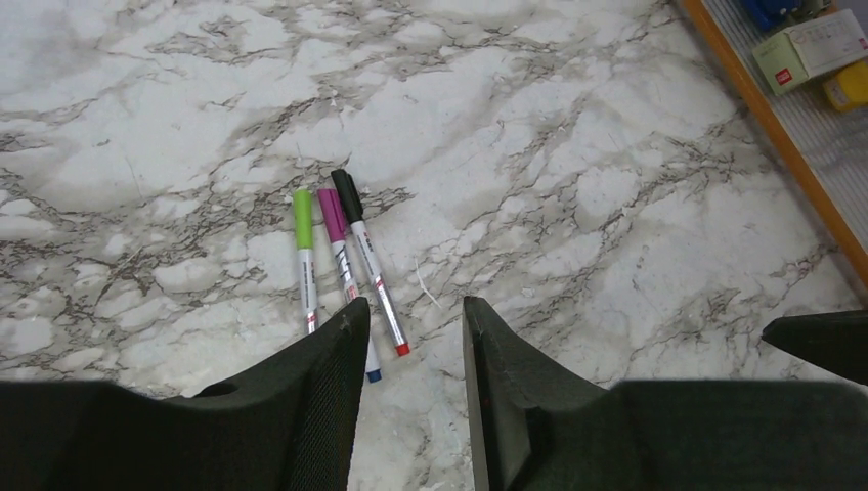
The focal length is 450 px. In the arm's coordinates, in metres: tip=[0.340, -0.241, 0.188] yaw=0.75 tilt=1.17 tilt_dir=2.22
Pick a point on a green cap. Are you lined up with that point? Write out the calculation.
Green cap: at (302, 199)
Where the gripper would land if lowered vertically: (365, 343)
Offset right in the image ≈ -0.049 m
Offset up in the image ≈ 0.097 m
Image right, in the arm's axes = (cos(yaw), sin(yaw)) = (cos(0.75), sin(0.75)) = (0.732, 0.682)
Image up, in the arm's axes = (-sin(yaw), cos(yaw)) = (-0.682, 0.732)
Move = offset right × image right + offset up × image up = -0.049 × (0.732, 0.682) + 0.097 × (-0.682, 0.732) = (-0.102, 0.038) m
Target = tip + move = (0.340, -0.241) + (-0.102, 0.038) = (0.238, -0.203) m
Distance to move = √((-0.102)² + 0.038²) = 0.109 m
Lined up (within 0.02 m)? 0.109 ≥ 0.02, so no
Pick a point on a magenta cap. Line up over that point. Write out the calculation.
Magenta cap: at (330, 202)
Where the gripper would land if lowered vertically: (365, 343)
Offset right in the image ≈ -0.031 m
Offset up in the image ≈ 0.097 m
Image right, in the arm's axes = (cos(yaw), sin(yaw)) = (cos(0.75), sin(0.75)) = (0.732, 0.682)
Image up, in the arm's axes = (-sin(yaw), cos(yaw)) = (-0.682, 0.732)
Move = offset right × image right + offset up × image up = -0.031 × (0.732, 0.682) + 0.097 × (-0.682, 0.732) = (-0.089, 0.050) m
Target = tip + move = (0.340, -0.241) + (-0.089, 0.050) = (0.251, -0.191) m
Distance to move = √((-0.089)² + 0.050²) = 0.102 m
Lined up to begin with (within 0.02 m)? 0.102 ≥ 0.02, so no
